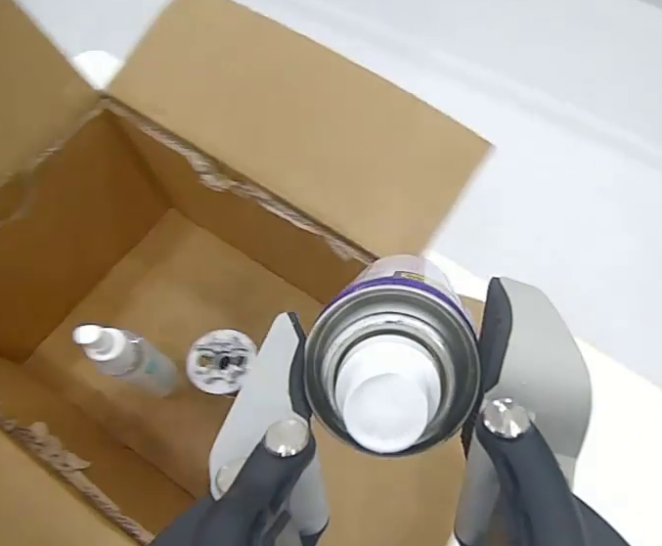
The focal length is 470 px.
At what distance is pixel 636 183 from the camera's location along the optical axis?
1.254 meters

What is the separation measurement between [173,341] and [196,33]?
27.5 centimetres

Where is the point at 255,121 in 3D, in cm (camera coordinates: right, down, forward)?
(-5.8, -11.3, 38.0)

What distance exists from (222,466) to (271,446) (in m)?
0.012

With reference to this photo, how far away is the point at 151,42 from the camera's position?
41.8 centimetres

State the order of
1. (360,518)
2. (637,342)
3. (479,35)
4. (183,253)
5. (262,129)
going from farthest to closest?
(479,35) → (637,342) → (183,253) → (262,129) → (360,518)

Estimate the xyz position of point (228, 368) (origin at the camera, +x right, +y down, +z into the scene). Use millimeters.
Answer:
(-88, 84, 420)

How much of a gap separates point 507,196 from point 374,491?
45.93 inches

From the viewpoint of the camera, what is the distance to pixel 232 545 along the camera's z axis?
69 mm

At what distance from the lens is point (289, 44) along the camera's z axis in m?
0.392

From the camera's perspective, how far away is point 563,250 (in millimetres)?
1190

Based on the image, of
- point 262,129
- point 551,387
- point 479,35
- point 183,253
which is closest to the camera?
point 551,387

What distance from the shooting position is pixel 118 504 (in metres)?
0.321

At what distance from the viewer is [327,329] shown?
0.106 meters

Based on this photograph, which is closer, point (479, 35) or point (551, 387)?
point (551, 387)

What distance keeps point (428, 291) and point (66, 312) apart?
0.486 meters

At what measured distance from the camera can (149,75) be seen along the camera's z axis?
410mm

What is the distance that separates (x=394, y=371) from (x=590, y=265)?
126.3 cm

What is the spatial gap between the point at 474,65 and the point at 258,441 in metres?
1.654

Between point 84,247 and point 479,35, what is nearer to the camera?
point 84,247

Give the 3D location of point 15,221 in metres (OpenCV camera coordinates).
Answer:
(-0.249, -0.039, 0.411)

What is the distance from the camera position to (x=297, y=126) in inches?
14.65

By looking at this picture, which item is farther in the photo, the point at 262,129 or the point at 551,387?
the point at 262,129
